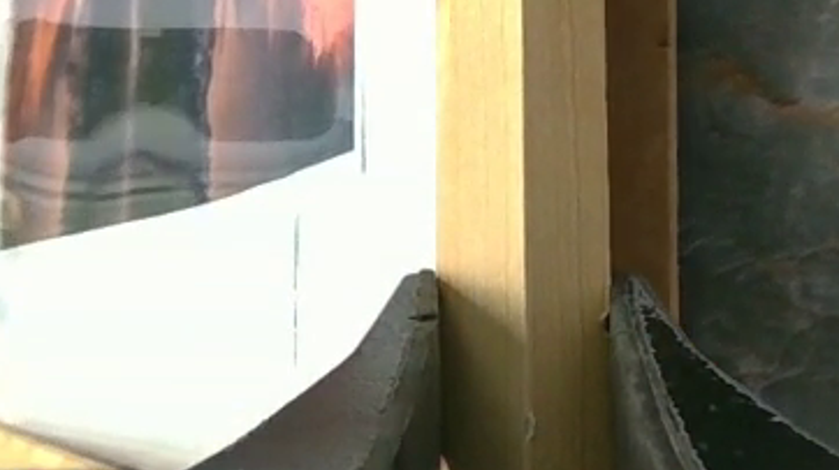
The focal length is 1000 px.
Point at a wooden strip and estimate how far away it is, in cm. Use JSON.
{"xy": [522, 100], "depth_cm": 13.0}
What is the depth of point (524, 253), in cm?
12.6
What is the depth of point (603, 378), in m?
0.130
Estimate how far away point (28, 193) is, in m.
0.395
